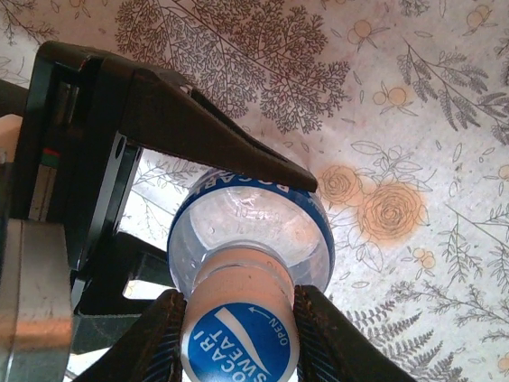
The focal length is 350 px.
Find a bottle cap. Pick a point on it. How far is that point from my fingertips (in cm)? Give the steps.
Where the fingertips would meet: pixel (238, 305), depth ≈ 9.6 cm
Bottle cap: pixel (241, 347), depth ≈ 8.5 cm
Forward = object depth - fingertip depth = 8.5 - 9.6 = -1.1 cm
Right of the fingertips ≈ 0.0 cm
Down from the fingertips ≈ 0.7 cm
Straight-line distance = √(forward² + right² + down²) = √((-1.1)² + 0.0² + 0.7²) = 1.3 cm
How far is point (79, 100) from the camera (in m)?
0.102
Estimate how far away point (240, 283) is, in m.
0.090
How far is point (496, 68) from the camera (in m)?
0.214
